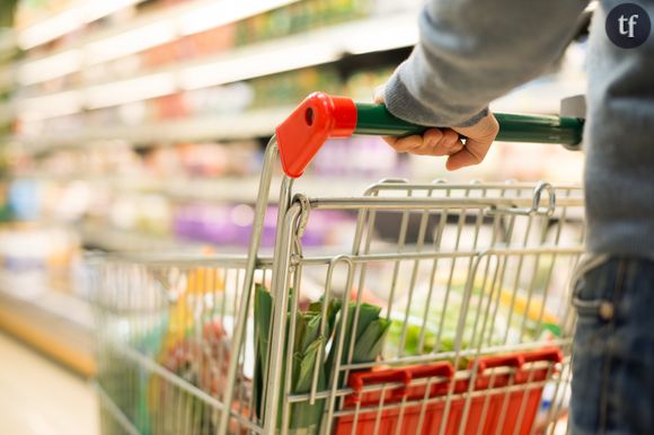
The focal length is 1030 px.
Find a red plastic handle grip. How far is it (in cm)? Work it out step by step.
Location: (312, 130)
Endpoints: (282, 159), (348, 98)
Span in the image = √((348 − 282)² + (159 − 98)²) = 90 px
Actual span ≈ 11.0 cm
Depth = focal length × actual span ÷ span in the image = 1030 × 11.0 ÷ 90 = 125.9 cm
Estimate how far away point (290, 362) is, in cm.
134.1
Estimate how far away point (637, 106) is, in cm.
107.8
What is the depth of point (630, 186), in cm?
108.3
